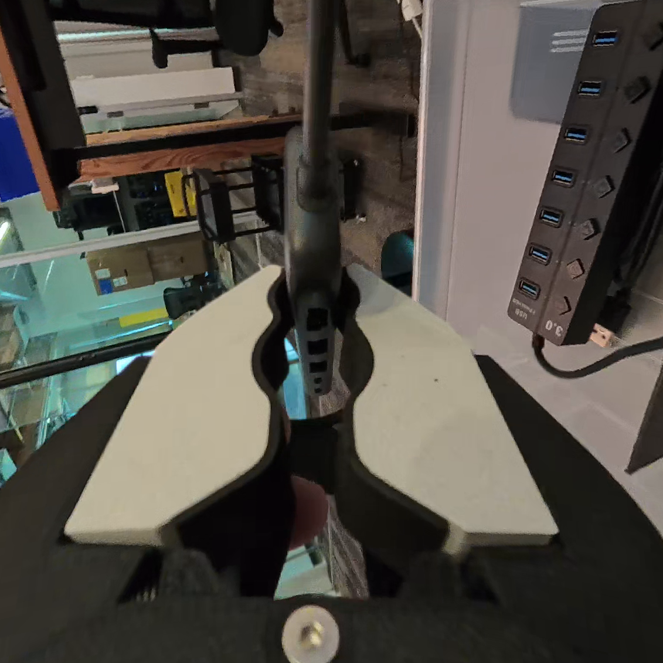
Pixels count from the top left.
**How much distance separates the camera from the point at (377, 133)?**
The camera is 186.4 centimeters from the point at (377, 133).

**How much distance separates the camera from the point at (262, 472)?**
The camera is 7.1 centimeters from the point at (262, 472).

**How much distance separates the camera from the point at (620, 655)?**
The camera is 5.4 centimeters from the point at (620, 655).

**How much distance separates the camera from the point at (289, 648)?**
The camera is 5.1 centimeters from the point at (289, 648).

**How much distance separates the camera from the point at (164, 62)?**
The camera is 140.6 centimeters from the point at (164, 62).

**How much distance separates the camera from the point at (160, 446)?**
The camera is 7.4 centimeters from the point at (160, 446).

